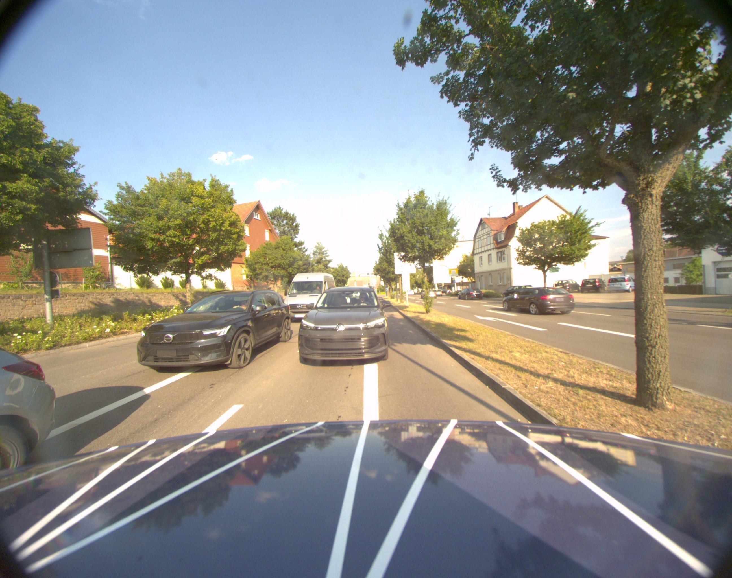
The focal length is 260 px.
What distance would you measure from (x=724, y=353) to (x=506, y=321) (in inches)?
243

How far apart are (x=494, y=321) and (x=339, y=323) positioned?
915cm

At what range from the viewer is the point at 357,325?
16.1 feet

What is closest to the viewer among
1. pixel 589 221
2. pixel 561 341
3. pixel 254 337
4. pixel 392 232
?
pixel 254 337

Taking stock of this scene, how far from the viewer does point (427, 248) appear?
11800 millimetres

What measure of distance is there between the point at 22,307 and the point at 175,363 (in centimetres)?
1849

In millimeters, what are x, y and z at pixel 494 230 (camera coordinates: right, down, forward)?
(18046, -8709, 36354)

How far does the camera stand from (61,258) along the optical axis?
9364 mm

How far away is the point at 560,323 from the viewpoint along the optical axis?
10.6 meters

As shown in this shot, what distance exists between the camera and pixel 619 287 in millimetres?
23847

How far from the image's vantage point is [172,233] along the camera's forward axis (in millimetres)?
12858

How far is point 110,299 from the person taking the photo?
17838mm

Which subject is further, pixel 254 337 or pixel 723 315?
pixel 723 315

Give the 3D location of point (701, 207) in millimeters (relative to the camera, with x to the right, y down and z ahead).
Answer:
(14369, -3610, 11043)

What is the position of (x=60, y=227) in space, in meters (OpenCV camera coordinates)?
(-10.21, -2.15, 8.55)

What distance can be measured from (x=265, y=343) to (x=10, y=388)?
4.40 m

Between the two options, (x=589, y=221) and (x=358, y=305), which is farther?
(x=589, y=221)

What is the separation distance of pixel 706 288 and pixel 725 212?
55.8 ft

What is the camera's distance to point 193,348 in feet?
14.7

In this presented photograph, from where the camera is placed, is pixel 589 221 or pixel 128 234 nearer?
pixel 128 234

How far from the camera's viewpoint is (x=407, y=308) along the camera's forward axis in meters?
18.8

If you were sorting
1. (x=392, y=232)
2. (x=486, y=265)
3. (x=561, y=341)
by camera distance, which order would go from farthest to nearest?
(x=486, y=265) → (x=392, y=232) → (x=561, y=341)

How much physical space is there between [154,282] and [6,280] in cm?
835
